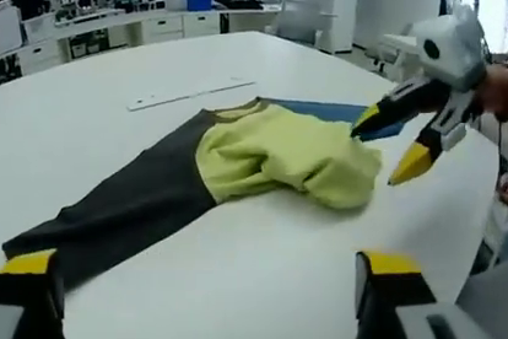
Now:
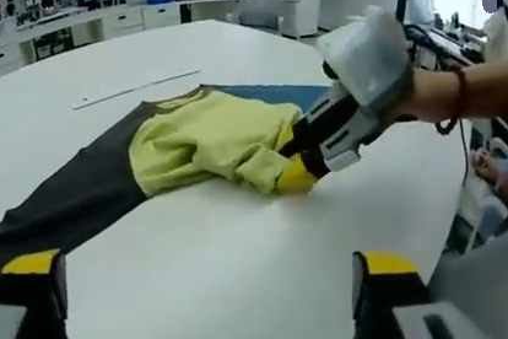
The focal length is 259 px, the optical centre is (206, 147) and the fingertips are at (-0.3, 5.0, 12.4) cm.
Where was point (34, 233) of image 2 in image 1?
[93, 234]
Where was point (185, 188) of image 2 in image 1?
[253, 197]
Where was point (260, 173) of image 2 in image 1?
[328, 186]
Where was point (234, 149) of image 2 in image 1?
[300, 162]
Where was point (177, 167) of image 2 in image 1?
[247, 176]
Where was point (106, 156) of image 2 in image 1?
[171, 160]
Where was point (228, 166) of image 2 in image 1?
[298, 177]
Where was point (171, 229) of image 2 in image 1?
[241, 235]
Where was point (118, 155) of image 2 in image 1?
[184, 160]
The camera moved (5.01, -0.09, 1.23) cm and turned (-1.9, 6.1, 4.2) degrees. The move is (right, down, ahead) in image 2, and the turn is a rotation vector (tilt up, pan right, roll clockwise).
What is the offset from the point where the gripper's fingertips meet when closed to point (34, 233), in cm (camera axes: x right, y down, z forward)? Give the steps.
In image 1: (93, 234)
Lens distortion: too large to triangulate
Depth ≈ 22.2 cm
Right of the camera ≈ -18.5 cm
Down from the camera ≈ 9.3 cm
From the fingertips = (right, down, depth) - fingertips = (-18.5, 9.3, 22.2) - (-0.3, 5.0, 12.4) = (-18.2, 4.3, 9.8) cm
Would the fingertips close on that exact spot? no
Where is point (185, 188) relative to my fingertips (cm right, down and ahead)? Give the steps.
In image 1: (253, 197)
Lens distortion: small
Corrected for the turn = (253, 197) rotated by (1.9, -6.1, -4.2) degrees = (228, 185)
Shift in x = 228 - 185 = 43 px
Pixels from centre = 228 - 206 = 22 px
Depth = (focal length × move right - pixels from centre × move ahead) / shift = (259 × 5.01 - 22 × 1.23) / 43 = (1297.59 - 27.06) / 43 = 1270.53 / 43 = 29.5 cm
Right of the camera = (x - centre x) × depth / focal length = (185 - 206) × 29.5 / 259 = -2.4 cm
Down from the camera = (y - centre y) × depth / focal length = (188 - 147) × 29.5 / 259 = 4.7 cm
From the fingertips = (right, down, depth) - fingertips = (-2.4, 4.7, 29.5) - (-0.3, 5.0, 12.4) = (-2.1, -0.3, 17.1) cm
Would the fingertips close on that exact spot? no
